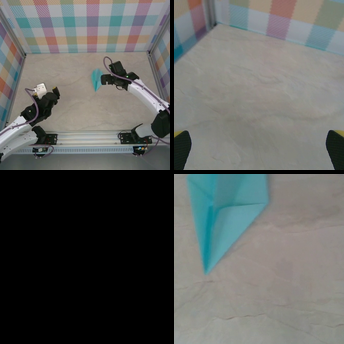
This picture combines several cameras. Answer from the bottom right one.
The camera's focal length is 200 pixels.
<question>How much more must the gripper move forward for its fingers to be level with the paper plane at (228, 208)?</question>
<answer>19.5cm.</answer>
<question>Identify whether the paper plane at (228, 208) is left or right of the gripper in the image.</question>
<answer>Left.</answer>
